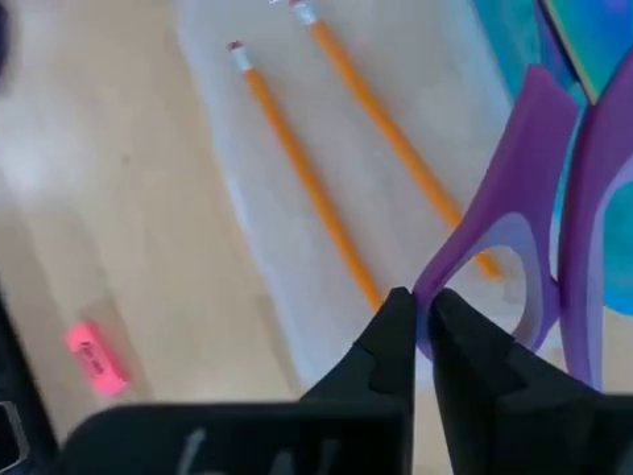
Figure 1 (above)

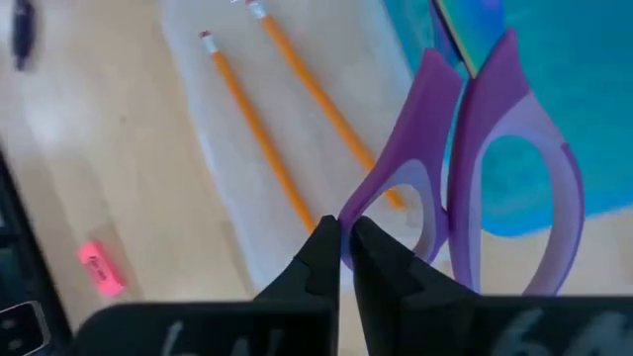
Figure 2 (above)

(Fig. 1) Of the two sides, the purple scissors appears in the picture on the right.
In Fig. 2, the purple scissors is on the right.
